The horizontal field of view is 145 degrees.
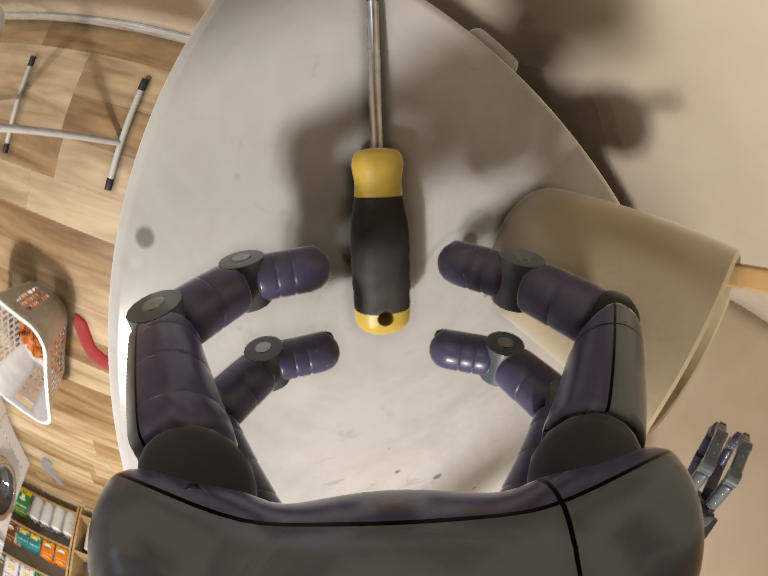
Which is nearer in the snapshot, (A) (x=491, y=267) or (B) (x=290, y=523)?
(B) (x=290, y=523)

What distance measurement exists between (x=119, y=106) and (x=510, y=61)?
111.2 cm

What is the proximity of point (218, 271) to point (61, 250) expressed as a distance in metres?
1.282

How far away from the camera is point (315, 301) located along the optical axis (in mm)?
180

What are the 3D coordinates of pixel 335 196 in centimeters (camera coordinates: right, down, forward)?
(-2.6, -5.0, 15.8)

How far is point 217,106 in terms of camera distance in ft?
0.383

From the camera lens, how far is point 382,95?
0.142 m

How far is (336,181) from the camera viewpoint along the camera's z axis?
15.5 cm

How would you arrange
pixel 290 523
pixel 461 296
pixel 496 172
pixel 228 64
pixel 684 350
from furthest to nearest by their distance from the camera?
1. pixel 461 296
2. pixel 496 172
3. pixel 228 64
4. pixel 684 350
5. pixel 290 523

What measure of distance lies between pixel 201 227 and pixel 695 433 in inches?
37.19

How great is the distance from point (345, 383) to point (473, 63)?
0.236 meters

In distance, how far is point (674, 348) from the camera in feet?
0.271

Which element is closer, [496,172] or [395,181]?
[395,181]

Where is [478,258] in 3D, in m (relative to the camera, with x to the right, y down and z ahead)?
(0.037, -0.011, 0.113)

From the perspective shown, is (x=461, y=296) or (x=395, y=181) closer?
(x=395, y=181)

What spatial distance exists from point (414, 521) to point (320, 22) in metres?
0.189

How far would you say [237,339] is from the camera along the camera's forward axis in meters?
0.172

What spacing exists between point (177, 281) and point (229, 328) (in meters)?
0.043

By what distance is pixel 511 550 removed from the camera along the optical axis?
0.020 m

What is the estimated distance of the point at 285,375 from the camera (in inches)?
5.12

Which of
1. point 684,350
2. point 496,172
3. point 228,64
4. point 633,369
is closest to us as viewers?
point 633,369

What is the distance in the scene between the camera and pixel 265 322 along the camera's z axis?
174 millimetres

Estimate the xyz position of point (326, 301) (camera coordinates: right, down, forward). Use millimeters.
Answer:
(-35, 8, 182)
